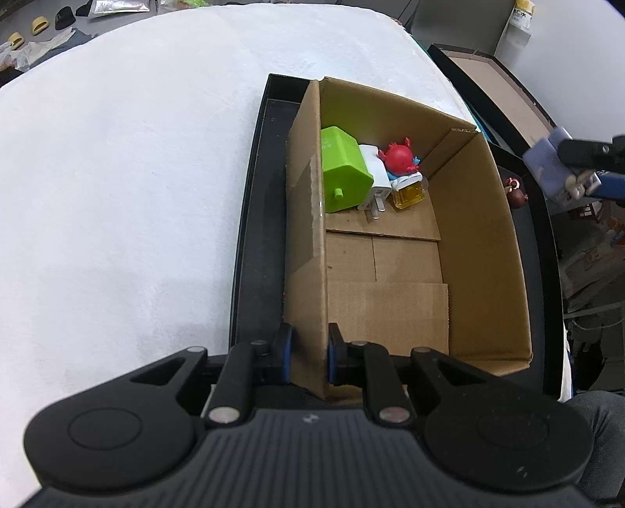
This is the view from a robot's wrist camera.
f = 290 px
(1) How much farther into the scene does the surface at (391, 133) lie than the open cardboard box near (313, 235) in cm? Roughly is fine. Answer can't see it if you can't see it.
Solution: 8 cm
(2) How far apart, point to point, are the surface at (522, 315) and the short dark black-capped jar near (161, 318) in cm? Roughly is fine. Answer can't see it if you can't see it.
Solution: can't see it
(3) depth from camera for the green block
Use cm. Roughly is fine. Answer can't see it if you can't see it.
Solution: 20 cm
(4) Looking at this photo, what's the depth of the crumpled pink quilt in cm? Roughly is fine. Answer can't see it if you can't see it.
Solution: can't see it
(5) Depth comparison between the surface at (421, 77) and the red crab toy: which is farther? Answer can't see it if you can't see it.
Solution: the surface at (421, 77)
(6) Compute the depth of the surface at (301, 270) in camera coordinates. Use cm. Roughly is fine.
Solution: 16 cm
